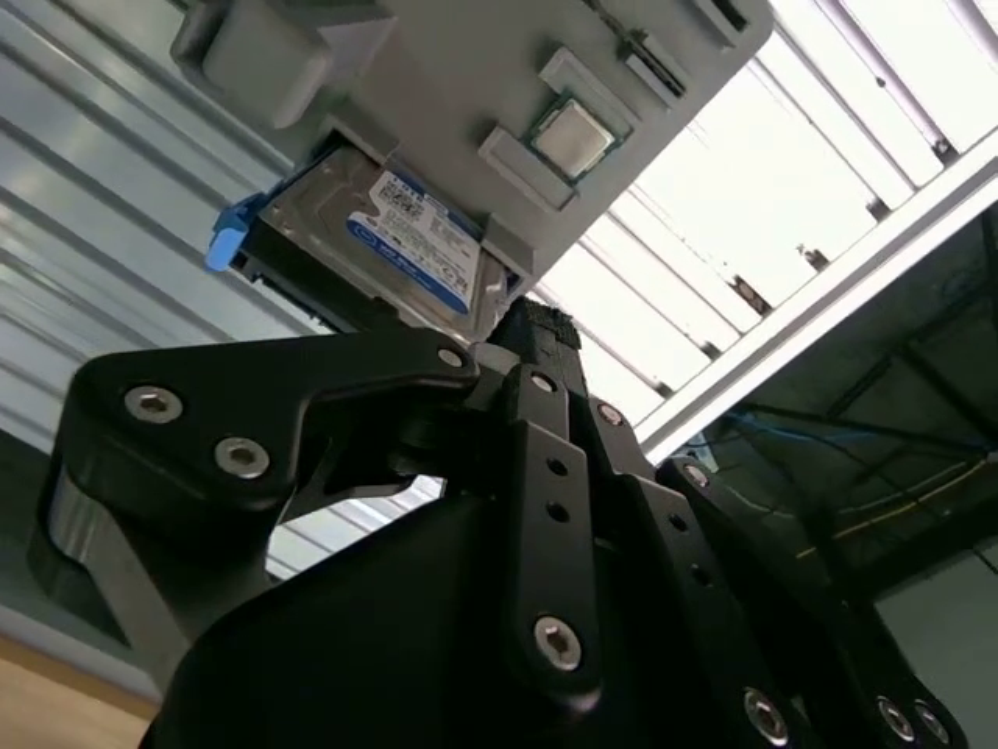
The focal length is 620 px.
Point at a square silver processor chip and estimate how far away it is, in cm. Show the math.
Position in the image: (573, 141)
Endpoints: (548, 117), (596, 162)
Apparent size = √((596 - 548)² + (162 - 117)²) = 66 px
True size ≈ 3.3 cm
Depth = focal length · true size / apparent size = 620 · 3.3 / 66 = 31.0 cm
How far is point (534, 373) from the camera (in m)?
0.129
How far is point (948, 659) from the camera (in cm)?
142.3
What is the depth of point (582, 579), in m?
0.076
